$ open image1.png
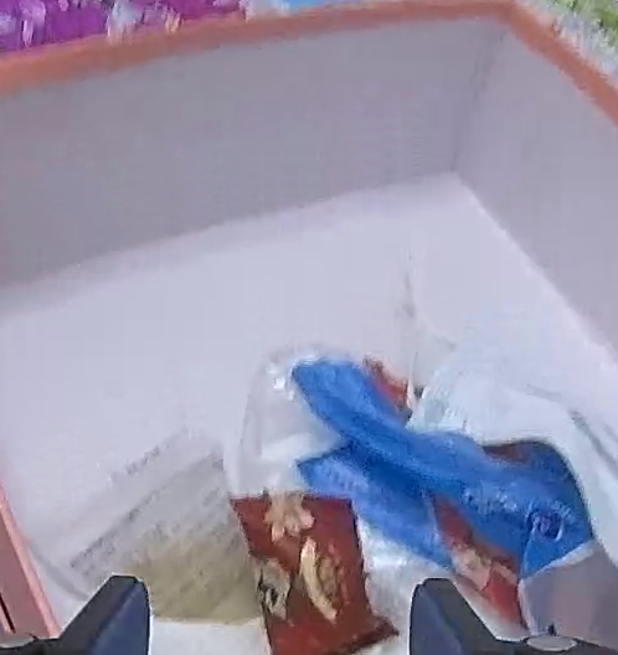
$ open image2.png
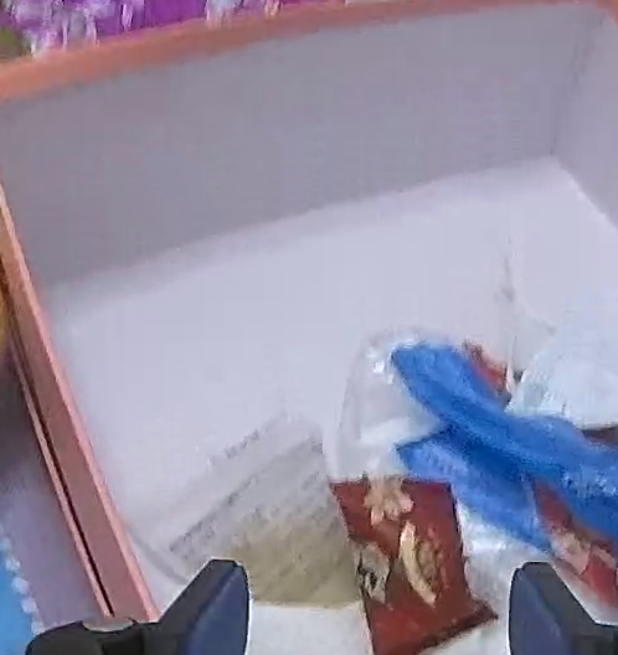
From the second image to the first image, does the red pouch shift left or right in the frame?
left
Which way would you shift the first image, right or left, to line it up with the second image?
right
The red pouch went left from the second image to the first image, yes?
yes
